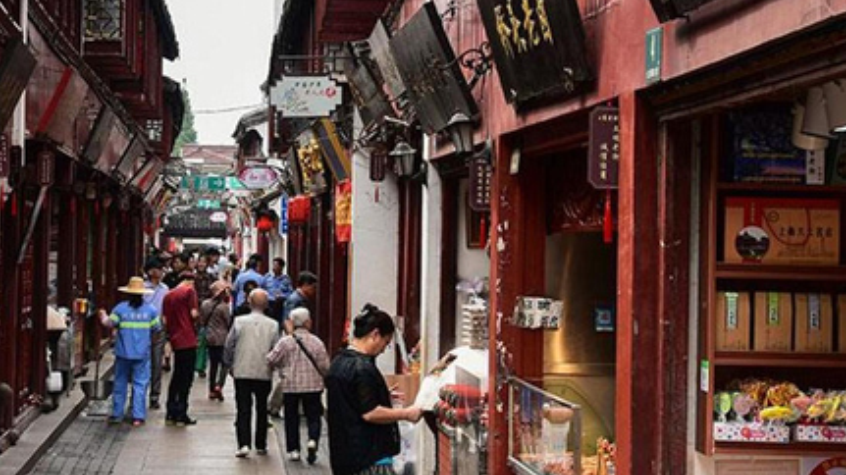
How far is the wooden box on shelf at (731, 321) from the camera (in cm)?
660.2
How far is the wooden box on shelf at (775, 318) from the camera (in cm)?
662.9
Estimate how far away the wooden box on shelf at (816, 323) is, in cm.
668.4
